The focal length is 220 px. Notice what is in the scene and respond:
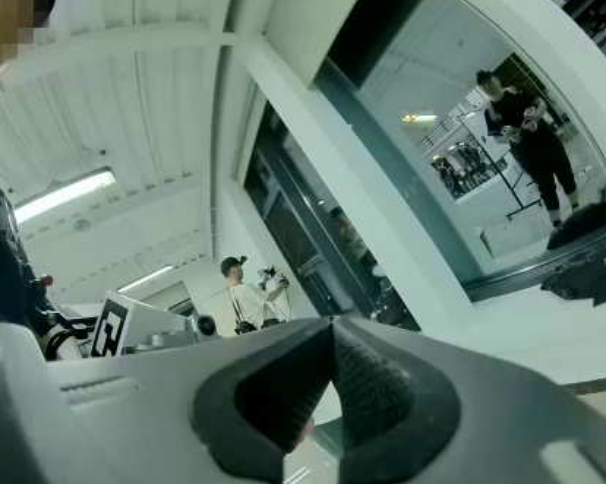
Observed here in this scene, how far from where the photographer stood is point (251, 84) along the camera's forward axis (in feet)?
4.989

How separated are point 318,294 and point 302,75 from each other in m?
2.022

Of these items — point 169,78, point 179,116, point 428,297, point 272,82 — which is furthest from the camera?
point 179,116

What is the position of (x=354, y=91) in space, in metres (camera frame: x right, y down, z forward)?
(0.309, -0.962, 1.191)

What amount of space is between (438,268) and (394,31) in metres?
1.276

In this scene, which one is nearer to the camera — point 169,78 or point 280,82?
point 280,82

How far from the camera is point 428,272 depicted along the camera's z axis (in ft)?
2.712

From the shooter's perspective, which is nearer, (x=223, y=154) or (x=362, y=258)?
(x=362, y=258)

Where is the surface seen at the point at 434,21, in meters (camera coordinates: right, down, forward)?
(1.523, -2.706, 1.616)

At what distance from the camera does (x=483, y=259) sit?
3.300ft

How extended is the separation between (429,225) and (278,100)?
1120mm

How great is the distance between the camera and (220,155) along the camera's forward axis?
7.362 feet

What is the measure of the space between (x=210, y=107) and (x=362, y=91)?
1274 millimetres

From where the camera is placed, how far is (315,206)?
1.837m

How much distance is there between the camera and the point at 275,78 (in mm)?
1030

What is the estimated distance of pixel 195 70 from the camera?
1.410 meters

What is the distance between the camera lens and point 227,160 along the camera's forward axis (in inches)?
91.86

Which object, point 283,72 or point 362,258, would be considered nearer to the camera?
point 283,72

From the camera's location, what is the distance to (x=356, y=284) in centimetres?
170.8

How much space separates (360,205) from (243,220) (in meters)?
1.802

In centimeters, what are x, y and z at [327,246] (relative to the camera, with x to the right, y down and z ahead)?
(19.1, 3.7, 177.0)

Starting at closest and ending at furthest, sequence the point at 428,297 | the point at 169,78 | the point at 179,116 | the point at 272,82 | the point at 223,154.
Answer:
the point at 428,297 < the point at 272,82 < the point at 169,78 < the point at 179,116 < the point at 223,154

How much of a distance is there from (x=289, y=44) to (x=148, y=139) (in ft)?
5.276
